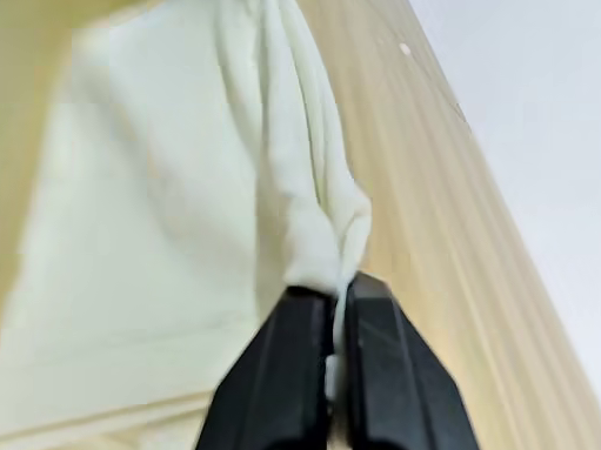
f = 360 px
the spot at pixel [295, 314]-the spot at pixel [147, 148] closer to camera	The spot at pixel [295, 314]
the T-shirt near [155, 235] depth from viewpoint	7 inches
camera depth of the spot at pixel [186, 207]	7 inches
